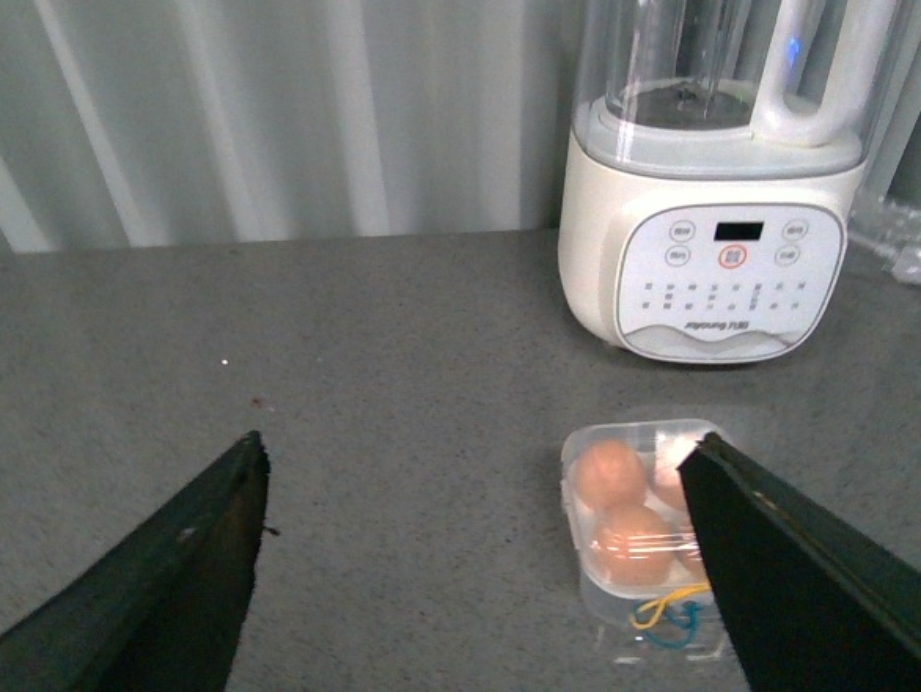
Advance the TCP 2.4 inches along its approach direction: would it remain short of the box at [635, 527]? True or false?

true

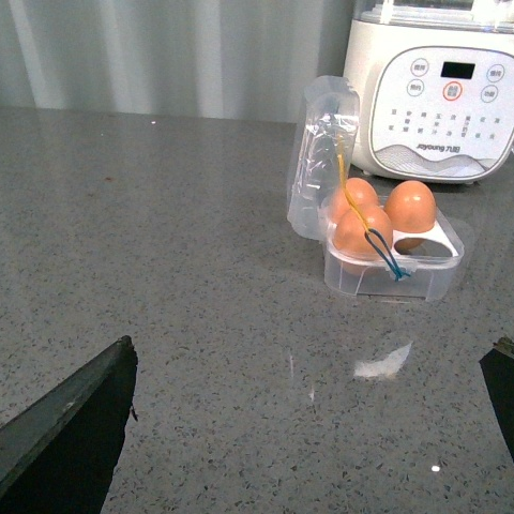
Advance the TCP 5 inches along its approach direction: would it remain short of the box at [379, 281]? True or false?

true

